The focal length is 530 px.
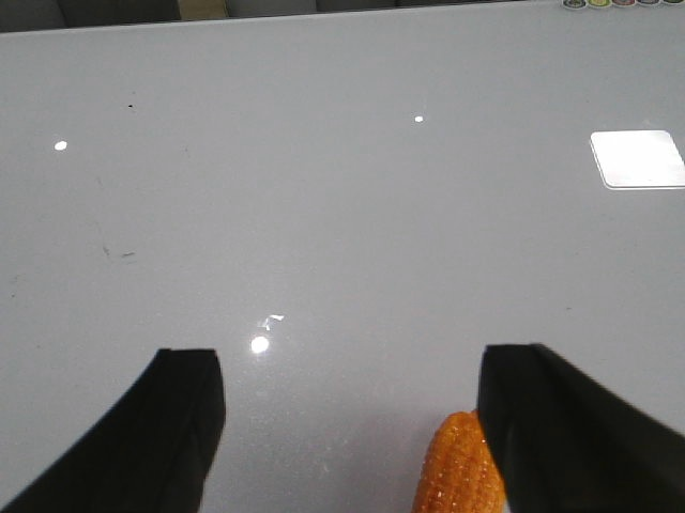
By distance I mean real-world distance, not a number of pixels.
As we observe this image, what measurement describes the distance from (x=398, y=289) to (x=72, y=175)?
13.57 inches

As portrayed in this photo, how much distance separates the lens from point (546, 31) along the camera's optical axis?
61.9 centimetres

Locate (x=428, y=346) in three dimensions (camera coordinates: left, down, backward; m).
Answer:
(-0.063, 0.072, -0.371)

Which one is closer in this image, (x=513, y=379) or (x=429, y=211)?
(x=513, y=379)

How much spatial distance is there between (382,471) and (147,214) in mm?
304

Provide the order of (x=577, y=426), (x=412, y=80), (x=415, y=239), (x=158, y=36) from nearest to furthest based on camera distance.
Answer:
(x=577, y=426) < (x=415, y=239) < (x=412, y=80) < (x=158, y=36)

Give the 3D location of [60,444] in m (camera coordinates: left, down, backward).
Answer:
(0.182, 0.131, -0.347)

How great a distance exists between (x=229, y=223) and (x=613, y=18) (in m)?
0.51

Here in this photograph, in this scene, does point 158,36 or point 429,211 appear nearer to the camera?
point 429,211

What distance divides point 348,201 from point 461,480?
259 mm

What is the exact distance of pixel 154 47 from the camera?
2.193ft

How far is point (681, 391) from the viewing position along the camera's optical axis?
33.6cm

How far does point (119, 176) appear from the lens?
514mm

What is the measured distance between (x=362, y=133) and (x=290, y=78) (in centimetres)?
13.1

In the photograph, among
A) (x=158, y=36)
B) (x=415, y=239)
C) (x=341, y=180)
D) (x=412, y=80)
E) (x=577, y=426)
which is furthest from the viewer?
(x=158, y=36)

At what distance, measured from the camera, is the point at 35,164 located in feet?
1.77

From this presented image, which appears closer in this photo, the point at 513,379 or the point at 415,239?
the point at 513,379

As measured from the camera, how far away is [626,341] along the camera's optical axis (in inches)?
14.21

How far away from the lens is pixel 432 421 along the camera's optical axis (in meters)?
0.34

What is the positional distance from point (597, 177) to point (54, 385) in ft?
1.51

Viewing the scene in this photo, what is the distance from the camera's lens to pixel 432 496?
27.2 centimetres

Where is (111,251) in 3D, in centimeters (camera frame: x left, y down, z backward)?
(19.4, 0.6, -45.2)

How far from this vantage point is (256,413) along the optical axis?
0.35 m
